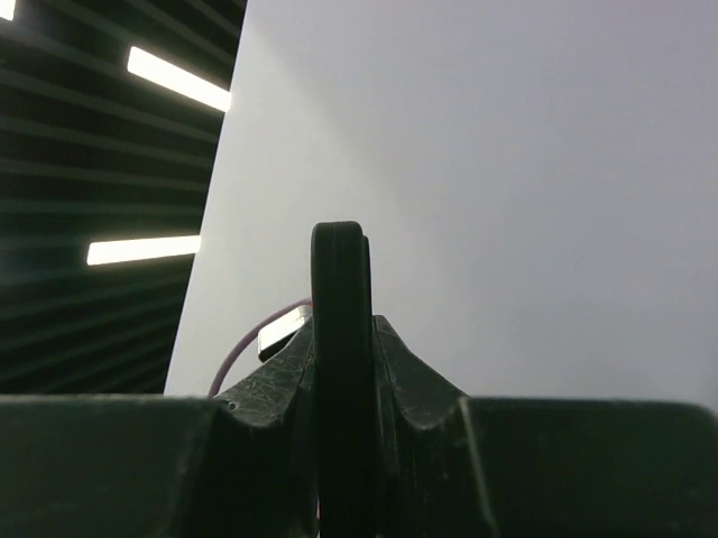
- How far does the camera sit from the surface at [511, 441]?
- 0.03 meters
- What's the camera's distance to the surface at [158, 140]?
- 2.28 meters
- depth of the surface at [98, 123]
- 1.95 meters
- Estimate the camera's range to the surface at [236, 499].
- 0.05 meters
- How far from the camera would you say the surface at [320, 196] is?
- 0.77 meters
- Checking: how far is the surface at [158, 140] from the surface at [236, 499]?
- 2.55 meters
- Between the surface at [74, 261] and the surface at [36, 52], which is at greater depth?
- the surface at [74, 261]
